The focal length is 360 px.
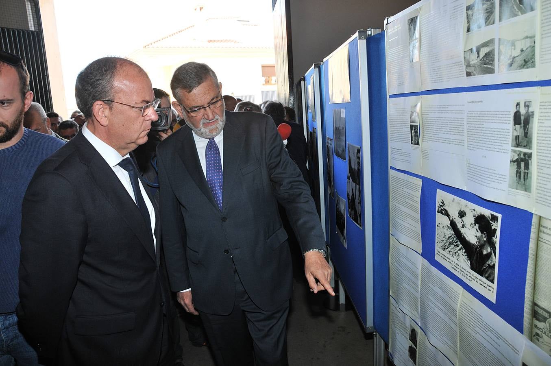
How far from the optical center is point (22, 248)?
1257 mm

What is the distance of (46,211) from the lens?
4.02 ft

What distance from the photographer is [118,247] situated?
140 centimetres

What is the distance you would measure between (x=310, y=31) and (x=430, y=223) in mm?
6989

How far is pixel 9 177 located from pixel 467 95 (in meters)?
1.78

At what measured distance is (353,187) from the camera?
2.22 m

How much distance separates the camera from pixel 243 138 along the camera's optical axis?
6.16 feet

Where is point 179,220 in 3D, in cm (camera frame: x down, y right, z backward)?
(20, -52, -197)

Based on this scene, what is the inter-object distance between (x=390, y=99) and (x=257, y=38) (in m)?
24.0

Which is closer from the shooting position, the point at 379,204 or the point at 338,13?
the point at 379,204

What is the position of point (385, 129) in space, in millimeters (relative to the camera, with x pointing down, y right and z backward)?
(-269, 556, -1843)

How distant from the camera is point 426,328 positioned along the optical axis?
4.97ft

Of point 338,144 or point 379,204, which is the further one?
point 338,144

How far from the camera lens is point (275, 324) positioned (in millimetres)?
1943

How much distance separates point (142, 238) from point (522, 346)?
1.30m

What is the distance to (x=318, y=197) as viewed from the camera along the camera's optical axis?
428 cm

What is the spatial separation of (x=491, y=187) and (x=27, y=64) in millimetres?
9429

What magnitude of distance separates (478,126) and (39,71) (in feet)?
31.1

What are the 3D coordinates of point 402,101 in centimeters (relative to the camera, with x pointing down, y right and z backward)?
(-34, 54, -155)

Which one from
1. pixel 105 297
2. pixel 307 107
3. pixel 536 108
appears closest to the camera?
pixel 536 108

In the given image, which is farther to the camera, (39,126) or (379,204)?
(39,126)

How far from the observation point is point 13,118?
1.52 metres

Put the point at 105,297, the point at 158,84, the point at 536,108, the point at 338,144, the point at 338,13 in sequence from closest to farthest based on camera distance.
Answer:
the point at 536,108 < the point at 105,297 < the point at 338,144 < the point at 338,13 < the point at 158,84
